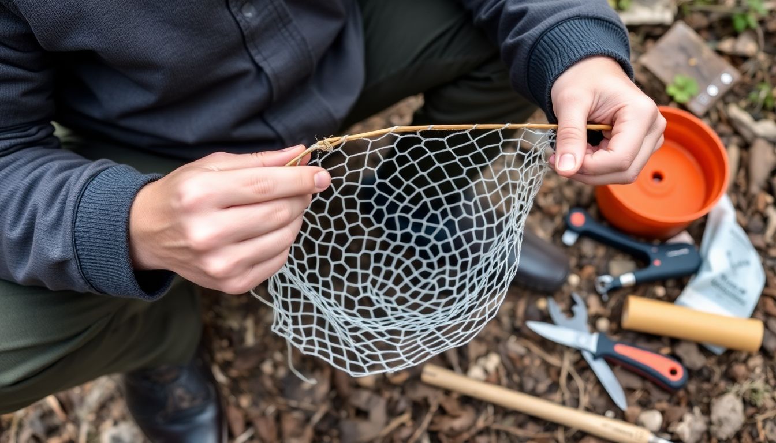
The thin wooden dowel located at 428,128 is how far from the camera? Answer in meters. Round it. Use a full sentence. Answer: The thin wooden dowel located at 428,128 is at a depth of 0.53 meters.
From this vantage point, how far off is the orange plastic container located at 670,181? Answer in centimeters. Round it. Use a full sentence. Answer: The z-distance from the camera to the orange plastic container located at 670,181 is 81 centimeters.
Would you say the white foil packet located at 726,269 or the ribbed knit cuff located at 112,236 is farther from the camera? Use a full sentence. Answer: In this photo, of the white foil packet located at 726,269 and the ribbed knit cuff located at 112,236, the more distant one is the white foil packet.
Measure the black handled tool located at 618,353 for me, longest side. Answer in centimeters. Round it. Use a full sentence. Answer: The true length of the black handled tool located at 618,353, not its pixel size, is 16 centimeters.
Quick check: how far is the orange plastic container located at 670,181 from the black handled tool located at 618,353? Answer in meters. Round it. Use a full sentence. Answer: A string stretched from the orange plastic container located at 670,181 to the black handled tool located at 618,353 would measure 0.19 meters.
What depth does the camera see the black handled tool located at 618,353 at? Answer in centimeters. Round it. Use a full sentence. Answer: The depth of the black handled tool located at 618,353 is 75 centimeters.
